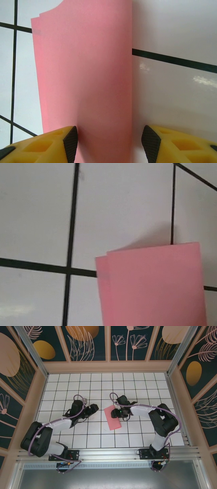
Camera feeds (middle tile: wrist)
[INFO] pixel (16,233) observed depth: 15.6 cm
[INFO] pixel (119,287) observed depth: 20.2 cm
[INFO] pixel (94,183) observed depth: 19.5 cm
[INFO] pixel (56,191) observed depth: 17.5 cm
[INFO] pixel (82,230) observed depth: 18.6 cm
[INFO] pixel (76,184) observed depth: 18.5 cm
